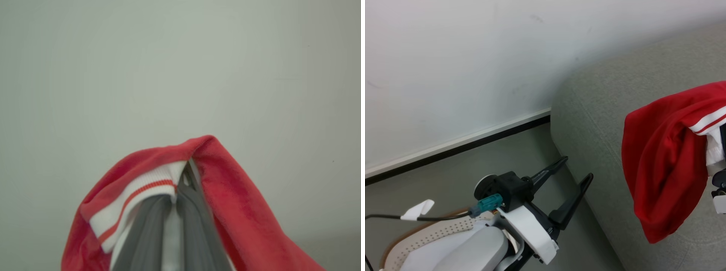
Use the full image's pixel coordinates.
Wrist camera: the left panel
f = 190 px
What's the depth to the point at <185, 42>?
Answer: I'd say 61.8cm.
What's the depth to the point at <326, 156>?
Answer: I'd say 60.8cm.
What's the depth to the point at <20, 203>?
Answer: I'd say 64.4cm.
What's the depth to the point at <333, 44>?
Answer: I'd say 60.1cm.
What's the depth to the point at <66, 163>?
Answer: I'd say 64.2cm.
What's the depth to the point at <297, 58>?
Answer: I'd say 60.8cm.
